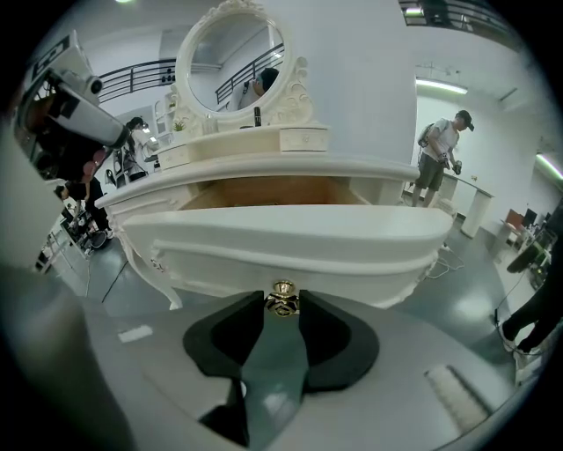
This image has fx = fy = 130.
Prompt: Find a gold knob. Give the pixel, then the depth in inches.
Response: (282, 299), 3.9 inches

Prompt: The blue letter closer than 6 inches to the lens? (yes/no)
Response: Not in the image.

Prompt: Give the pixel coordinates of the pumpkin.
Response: No pumpkin in view.

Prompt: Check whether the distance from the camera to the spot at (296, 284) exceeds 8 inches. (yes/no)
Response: No.

